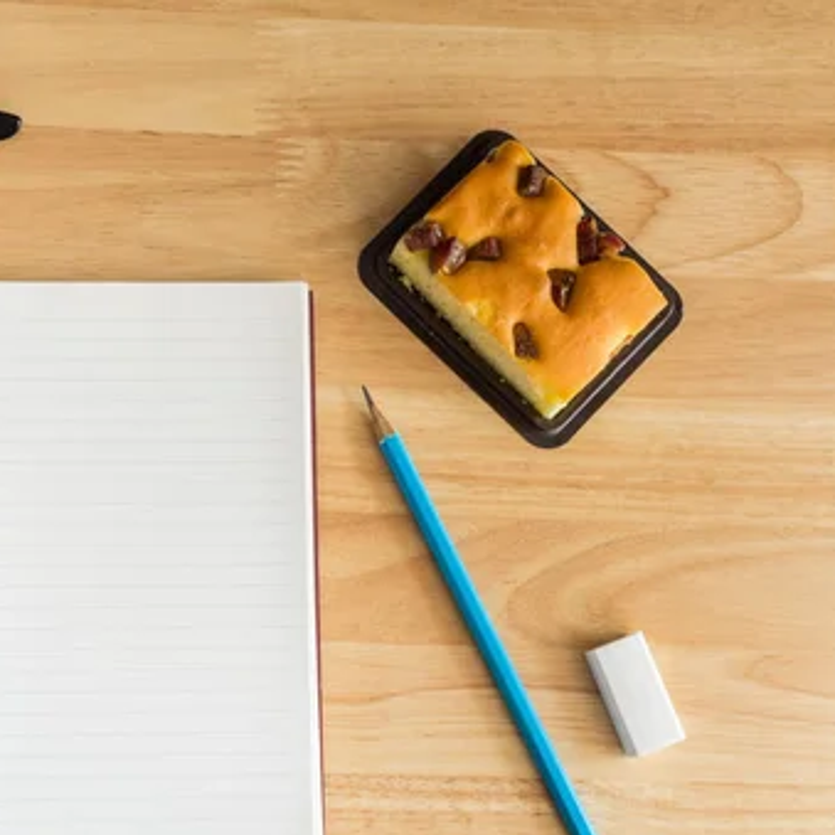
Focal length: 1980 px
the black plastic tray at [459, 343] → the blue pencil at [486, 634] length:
102 mm
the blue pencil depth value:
682 mm
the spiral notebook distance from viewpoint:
679 mm
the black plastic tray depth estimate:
693 mm
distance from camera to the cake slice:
671 mm
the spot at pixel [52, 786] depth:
671 mm
